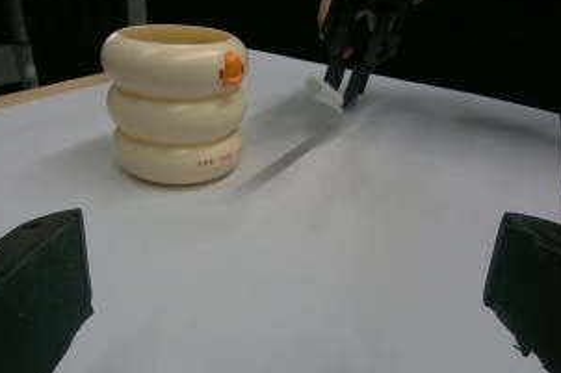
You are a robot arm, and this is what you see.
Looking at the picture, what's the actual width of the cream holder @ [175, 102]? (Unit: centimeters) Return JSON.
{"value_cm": 9.8}

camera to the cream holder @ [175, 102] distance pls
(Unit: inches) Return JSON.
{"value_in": 10.5}

